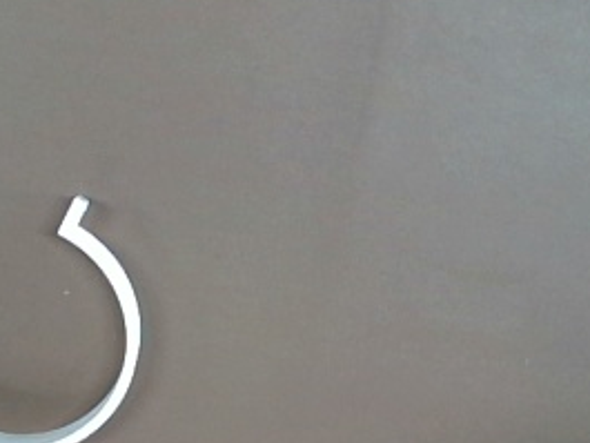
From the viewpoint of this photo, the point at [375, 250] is 0.567 m away.
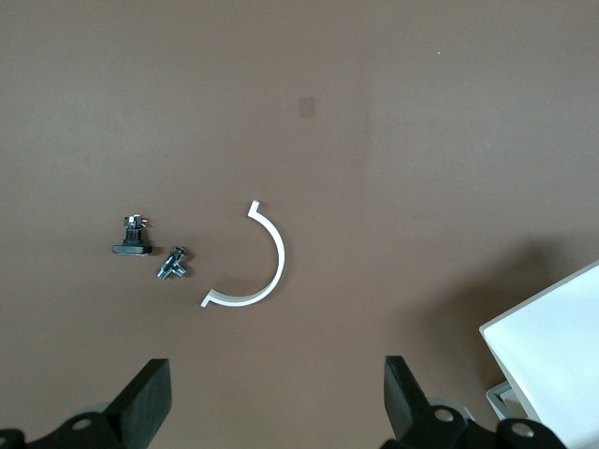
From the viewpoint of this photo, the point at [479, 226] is 0.582 m away.
